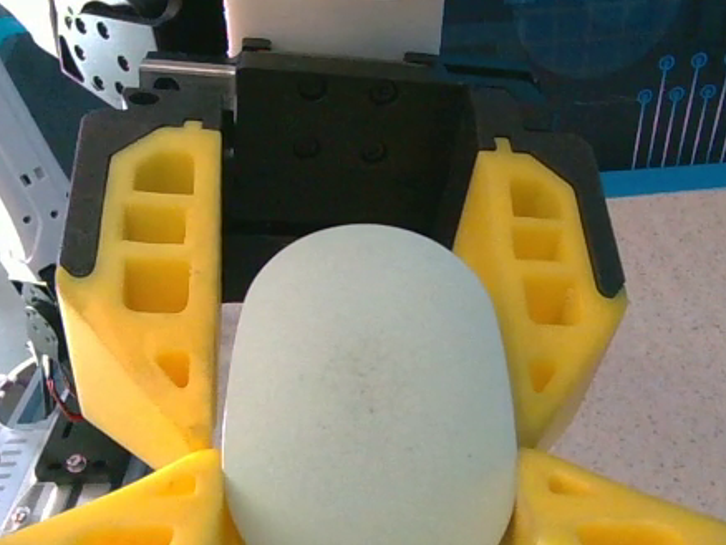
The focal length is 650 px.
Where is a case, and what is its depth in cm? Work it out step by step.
Location: (372, 424)
Endpoints: (223, 443), (513, 412)
Apparent span = √((513 - 223)² + (443 - 412)²) = 292 px
True span ≈ 3.9 cm
Depth = focal length · true span / apparent span = 650 · 3.9 / 292 = 8.7 cm
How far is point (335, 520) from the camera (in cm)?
7.9
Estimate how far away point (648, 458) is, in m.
0.47
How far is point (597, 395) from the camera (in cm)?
52.2
